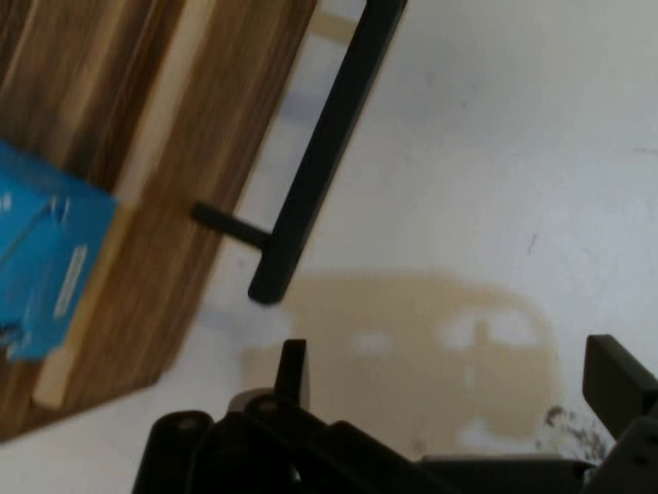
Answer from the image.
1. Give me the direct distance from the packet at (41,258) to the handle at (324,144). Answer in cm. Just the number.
13.2
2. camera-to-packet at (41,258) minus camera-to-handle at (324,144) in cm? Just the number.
-8.6
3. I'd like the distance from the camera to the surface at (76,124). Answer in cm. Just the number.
23.9
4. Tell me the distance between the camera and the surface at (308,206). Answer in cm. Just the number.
28.1
